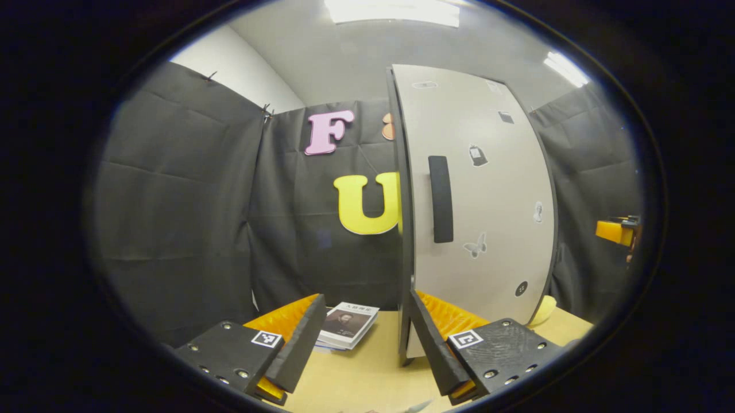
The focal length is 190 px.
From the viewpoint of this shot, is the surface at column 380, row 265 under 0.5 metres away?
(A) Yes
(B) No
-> A
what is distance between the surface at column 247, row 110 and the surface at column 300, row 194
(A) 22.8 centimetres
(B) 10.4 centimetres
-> A
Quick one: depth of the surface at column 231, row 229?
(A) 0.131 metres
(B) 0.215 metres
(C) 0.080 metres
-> B
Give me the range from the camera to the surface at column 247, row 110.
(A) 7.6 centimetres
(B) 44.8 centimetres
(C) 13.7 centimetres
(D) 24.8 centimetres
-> D
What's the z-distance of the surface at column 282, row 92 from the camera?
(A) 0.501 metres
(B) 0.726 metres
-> A
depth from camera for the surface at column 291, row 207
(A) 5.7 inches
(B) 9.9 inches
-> B
